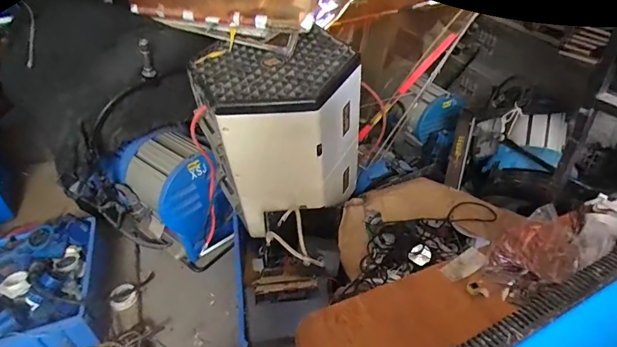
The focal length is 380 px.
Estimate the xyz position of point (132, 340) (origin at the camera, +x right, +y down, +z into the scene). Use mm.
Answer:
(-645, 614, 1390)

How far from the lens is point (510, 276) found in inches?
29.11

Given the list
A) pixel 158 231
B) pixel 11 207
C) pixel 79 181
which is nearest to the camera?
pixel 79 181

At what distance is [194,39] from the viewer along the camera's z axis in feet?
4.76

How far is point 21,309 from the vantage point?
1.26m

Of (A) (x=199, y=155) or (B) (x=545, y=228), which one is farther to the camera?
(A) (x=199, y=155)

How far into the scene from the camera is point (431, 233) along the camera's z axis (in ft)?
3.89

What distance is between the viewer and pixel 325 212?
49.42 inches

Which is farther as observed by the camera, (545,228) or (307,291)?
(307,291)

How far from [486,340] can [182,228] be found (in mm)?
1409

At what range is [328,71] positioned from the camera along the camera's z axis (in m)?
1.07

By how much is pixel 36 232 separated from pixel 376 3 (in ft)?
5.16

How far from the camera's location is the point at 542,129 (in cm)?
139.2

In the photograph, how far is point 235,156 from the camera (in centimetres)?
112.7

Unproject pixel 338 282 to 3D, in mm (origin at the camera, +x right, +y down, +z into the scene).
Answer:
(93, 338, 1172)

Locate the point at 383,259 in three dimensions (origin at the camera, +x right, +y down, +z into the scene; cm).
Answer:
(23.7, 27.1, 119.0)

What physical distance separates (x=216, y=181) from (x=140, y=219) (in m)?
0.39

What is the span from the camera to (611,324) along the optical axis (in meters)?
0.35

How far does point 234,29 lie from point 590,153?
1365mm

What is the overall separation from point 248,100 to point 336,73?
10.33 inches

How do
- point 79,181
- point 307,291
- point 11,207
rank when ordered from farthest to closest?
1. point 11,207
2. point 79,181
3. point 307,291

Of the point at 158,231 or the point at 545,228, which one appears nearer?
the point at 545,228

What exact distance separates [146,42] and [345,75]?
661 mm
